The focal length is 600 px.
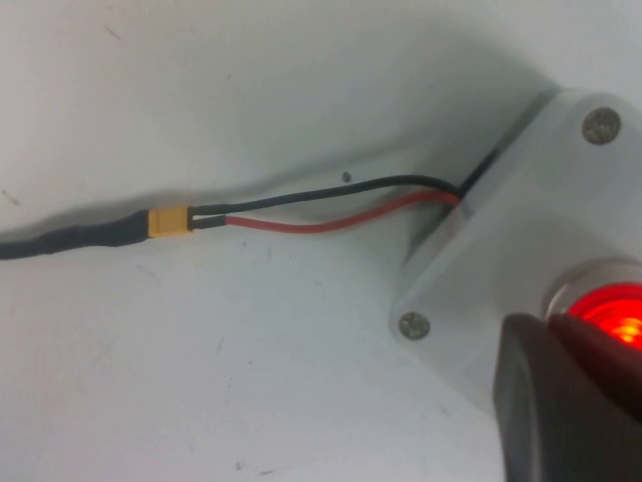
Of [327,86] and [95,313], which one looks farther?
[95,313]

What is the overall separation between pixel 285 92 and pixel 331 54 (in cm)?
1.9

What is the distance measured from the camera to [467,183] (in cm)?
19.4

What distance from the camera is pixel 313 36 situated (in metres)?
0.194

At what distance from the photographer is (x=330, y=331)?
221mm

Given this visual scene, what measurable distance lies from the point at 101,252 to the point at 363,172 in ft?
0.347

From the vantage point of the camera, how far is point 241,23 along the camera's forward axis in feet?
0.649

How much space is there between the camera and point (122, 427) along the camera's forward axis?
253mm

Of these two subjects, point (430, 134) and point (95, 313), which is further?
point (95, 313)

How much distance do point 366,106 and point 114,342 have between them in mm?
136

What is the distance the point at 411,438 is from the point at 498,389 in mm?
117

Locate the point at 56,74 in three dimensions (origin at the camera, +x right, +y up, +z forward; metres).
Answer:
(-0.091, 0.061, 0.217)

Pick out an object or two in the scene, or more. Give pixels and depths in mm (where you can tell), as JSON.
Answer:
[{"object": "yellow connector", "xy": [169, 222], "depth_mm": 218}, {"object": "button switch", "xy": [611, 303]}]

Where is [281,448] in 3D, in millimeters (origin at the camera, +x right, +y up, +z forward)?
(-12, -79, 239)

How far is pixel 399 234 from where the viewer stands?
205 millimetres

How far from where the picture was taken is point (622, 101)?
168 millimetres

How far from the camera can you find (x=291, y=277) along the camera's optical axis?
0.218m
